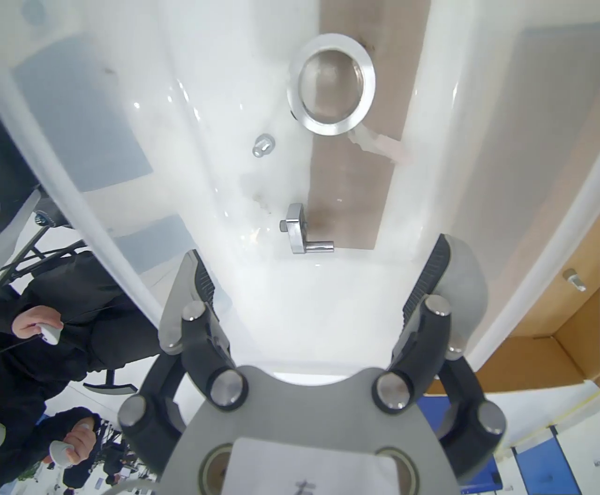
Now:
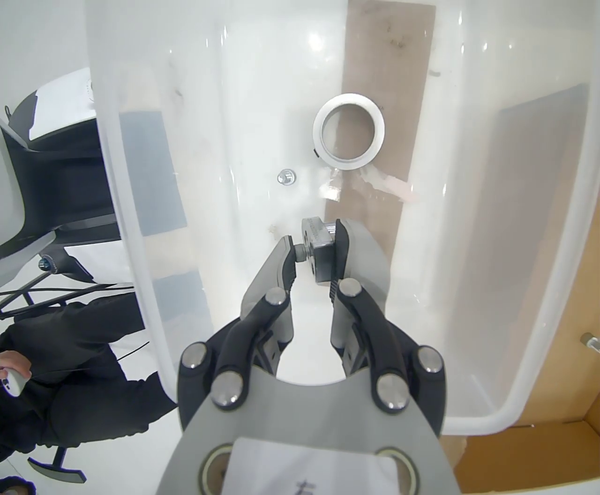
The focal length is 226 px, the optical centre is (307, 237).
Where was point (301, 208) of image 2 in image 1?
[284, 176]
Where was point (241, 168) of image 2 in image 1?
[210, 136]
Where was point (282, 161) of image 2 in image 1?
[257, 126]
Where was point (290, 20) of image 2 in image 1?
out of view
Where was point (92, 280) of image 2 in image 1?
hidden
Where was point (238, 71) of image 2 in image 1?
[181, 8]
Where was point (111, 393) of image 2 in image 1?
[141, 322]
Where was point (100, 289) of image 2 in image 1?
hidden
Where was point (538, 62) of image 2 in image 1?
out of view
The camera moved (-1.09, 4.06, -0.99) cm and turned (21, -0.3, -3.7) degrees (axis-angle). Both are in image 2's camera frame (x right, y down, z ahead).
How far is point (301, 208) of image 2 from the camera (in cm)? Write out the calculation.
Same point in image 1: (284, 176)
Lens distortion: small
With the camera's turn undone = (284, 176) rotated by (-21, 0.3, 3.7) degrees = (287, 259)
Parallax in y = 259 - 208 = 51 px
Pixels from centre = 259 - 237 = 22 px
Depth = (focal length × move down - pixels from centre × move ahead) / parallax = (226 × 4.06 - 22 × (-0.99)) / 51 = (917.56 - (-21.78)) / 51 = 939.34 / 51 = 18.4 cm
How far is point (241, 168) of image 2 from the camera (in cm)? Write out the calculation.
Same point in image 1: (210, 136)
Lens distortion: small
With the camera's turn undone = (210, 136) rotated by (-21, 0.3, 3.7) degrees = (224, 220)
Parallax in y = 220 - 168 = 52 px
Pixels from centre = 220 - 237 = -17 px
Depth = (focal length × move down - pixels from centre × move ahead) / parallax = (226 × 4.06 - (-17) × (-0.99)) / 52 = (917.56 - 16.83) / 52 = 900.73 / 52 = 17.3 cm
